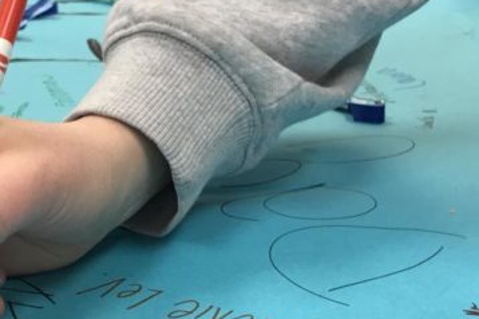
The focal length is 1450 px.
Can the hand, opened 3 centimetres, get around the sweatshirt cuff?
No
